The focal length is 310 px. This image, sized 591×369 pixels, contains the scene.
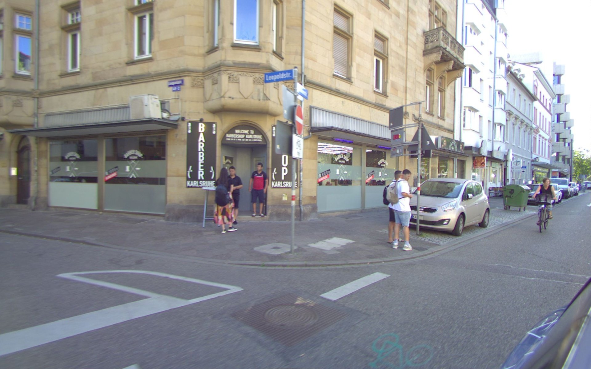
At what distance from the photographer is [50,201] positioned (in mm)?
12285

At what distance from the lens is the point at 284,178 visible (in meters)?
10.0

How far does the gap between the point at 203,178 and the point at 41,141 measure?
26.1ft

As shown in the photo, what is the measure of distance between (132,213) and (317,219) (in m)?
6.28

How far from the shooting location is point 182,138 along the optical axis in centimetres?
952

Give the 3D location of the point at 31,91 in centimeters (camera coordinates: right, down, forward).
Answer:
(-1042, -345, 1224)

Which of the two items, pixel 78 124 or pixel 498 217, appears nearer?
pixel 78 124

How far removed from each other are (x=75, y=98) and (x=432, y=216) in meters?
13.0

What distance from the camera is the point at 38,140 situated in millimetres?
12336

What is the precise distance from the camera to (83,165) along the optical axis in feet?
37.4

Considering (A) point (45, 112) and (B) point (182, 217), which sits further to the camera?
(A) point (45, 112)

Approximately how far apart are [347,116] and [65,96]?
10.8m

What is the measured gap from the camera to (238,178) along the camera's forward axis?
941 cm

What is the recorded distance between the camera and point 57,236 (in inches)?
307

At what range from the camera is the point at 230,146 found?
1086 cm

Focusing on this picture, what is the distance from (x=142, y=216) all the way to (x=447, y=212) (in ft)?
31.1

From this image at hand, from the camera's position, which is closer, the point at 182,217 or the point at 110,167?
the point at 182,217

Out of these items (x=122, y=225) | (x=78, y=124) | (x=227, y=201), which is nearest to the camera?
(x=227, y=201)

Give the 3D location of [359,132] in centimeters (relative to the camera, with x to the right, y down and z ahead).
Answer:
(240, -163, 1072)

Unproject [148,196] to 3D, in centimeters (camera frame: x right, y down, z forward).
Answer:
(-475, 50, 1013)

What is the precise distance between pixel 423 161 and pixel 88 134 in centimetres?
1644

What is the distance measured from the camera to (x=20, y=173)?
43.9ft

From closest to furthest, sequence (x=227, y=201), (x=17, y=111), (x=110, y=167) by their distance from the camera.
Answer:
(x=227, y=201)
(x=110, y=167)
(x=17, y=111)
